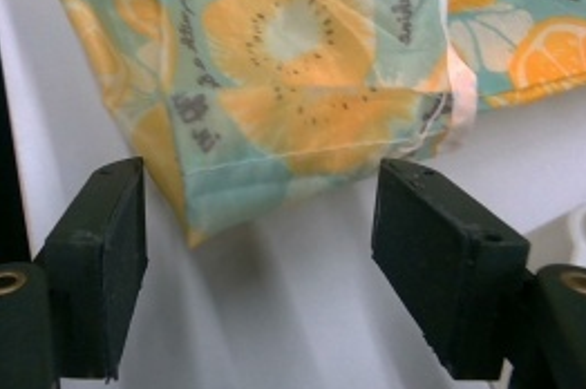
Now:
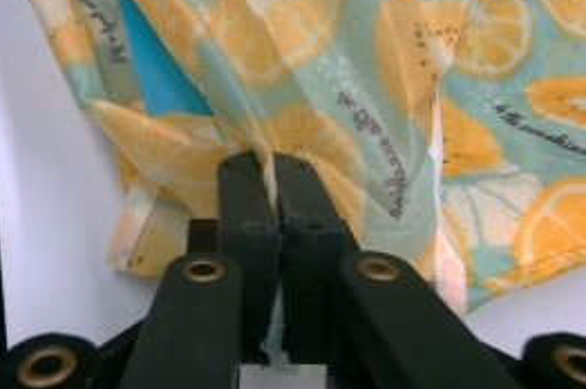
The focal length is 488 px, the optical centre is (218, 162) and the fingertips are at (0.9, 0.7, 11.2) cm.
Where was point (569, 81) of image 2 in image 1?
out of view
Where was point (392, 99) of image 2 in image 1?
out of view
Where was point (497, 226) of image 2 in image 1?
[495, 56]
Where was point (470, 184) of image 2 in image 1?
[470, 18]
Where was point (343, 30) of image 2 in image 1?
out of view
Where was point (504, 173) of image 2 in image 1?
[499, 10]
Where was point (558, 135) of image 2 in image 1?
out of view
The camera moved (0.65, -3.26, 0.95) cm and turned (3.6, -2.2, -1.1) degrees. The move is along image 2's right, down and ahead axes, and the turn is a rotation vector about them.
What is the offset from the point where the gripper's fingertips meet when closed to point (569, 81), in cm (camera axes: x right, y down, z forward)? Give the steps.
Same point in image 1: out of view, so can't triangulate
Estimated depth ≈ 16.6 cm
Right of the camera ≈ 12.1 cm
Down from the camera ≈ -2.8 cm
Offset = (right, down, depth) − fingertips = (12.1, -2.8, 16.6) − (0.9, 0.7, 11.2) = (11.2, -3.5, 5.4) cm
Between the fingers? no
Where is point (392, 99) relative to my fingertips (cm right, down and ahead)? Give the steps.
Same point in image 1: out of view, so can't triangulate
Estimated depth ≈ 9.8 cm
Right of the camera = (x − centre x) × depth / focal length = (392 − 218) × 9.8 / 488 = 3.5 cm
Down from the camera = (y − centre y) × depth / focal length = (99 − 162) × 9.8 / 488 = -1.3 cm
Offset = (right, down, depth) − fingertips = (3.5, -1.3, 9.8) − (0.9, 0.7, 11.2) = (2.6, -2.0, -1.4) cm
Between the fingers? no
